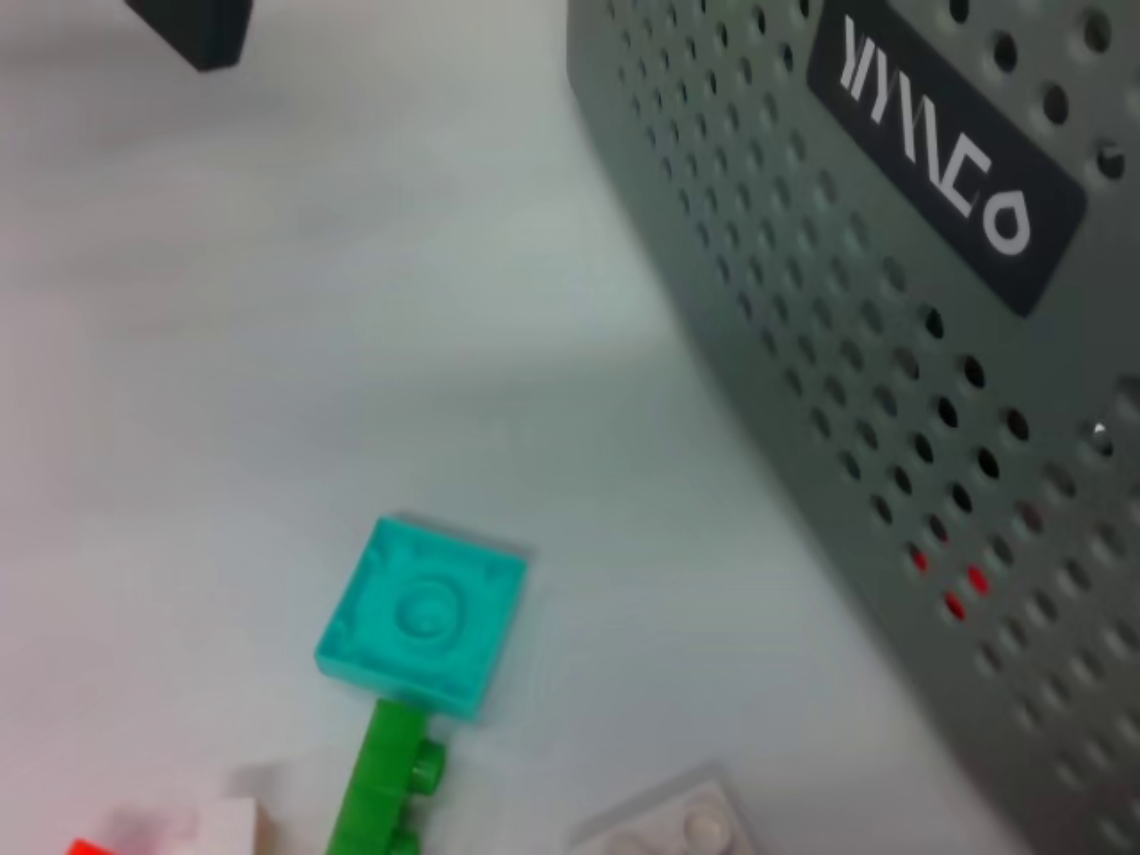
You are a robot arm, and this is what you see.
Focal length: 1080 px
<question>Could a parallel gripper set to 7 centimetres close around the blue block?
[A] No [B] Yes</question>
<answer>B</answer>
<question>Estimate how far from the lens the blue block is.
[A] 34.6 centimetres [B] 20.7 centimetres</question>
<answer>B</answer>
